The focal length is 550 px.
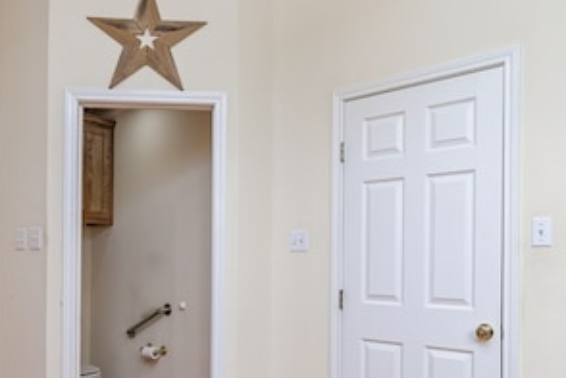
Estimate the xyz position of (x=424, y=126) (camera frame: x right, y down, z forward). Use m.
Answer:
(0.61, -0.26, 2.50)

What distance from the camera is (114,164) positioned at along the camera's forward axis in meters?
3.95

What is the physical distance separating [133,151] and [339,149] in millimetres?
1718

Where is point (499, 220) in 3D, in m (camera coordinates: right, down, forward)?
(0.85, 0.14, 2.25)

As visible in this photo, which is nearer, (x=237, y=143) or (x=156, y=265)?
(x=237, y=143)

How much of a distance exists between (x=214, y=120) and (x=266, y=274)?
2.77ft

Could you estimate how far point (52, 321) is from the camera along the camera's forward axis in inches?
101

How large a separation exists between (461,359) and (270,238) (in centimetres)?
115

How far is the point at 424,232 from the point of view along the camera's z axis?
2430mm

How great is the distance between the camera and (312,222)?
2815 mm

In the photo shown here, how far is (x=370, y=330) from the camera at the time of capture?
8.33ft

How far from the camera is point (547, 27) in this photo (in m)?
2.25

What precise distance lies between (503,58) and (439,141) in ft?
1.26

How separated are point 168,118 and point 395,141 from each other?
166 cm

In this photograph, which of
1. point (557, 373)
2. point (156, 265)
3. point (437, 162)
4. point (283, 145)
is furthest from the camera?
point (156, 265)

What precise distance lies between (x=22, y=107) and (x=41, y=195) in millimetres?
525

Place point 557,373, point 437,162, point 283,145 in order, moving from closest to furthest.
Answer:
point 557,373
point 437,162
point 283,145

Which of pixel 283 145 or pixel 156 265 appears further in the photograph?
pixel 156 265

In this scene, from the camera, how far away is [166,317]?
3.49 m

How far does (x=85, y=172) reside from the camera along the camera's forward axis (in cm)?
371

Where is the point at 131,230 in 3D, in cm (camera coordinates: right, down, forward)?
(-108, 30, 378)

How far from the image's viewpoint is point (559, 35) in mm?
2225

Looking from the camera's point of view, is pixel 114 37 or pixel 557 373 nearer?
pixel 557 373
